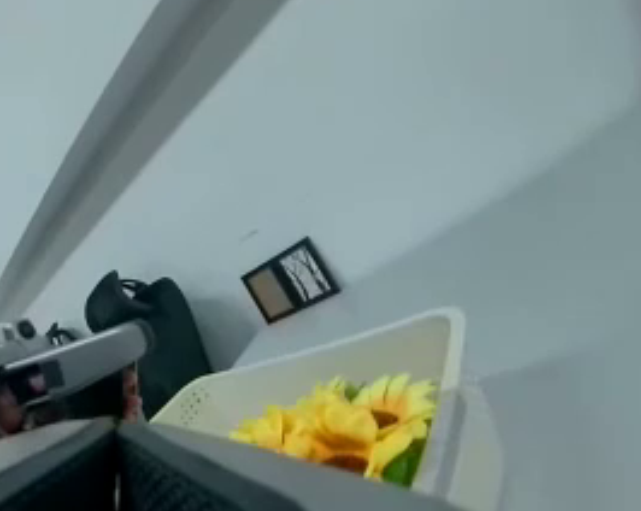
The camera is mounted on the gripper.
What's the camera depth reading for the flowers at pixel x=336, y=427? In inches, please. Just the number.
7.8
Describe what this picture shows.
A tilted view of a pale wall with a small black-framed picture, a cream container of yellow sunflowers, a dark bag-like object and some grey equipment in the foreground.
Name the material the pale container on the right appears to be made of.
Plastic
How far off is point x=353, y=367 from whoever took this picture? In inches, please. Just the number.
13.3
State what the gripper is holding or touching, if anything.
Nothing clearly visible
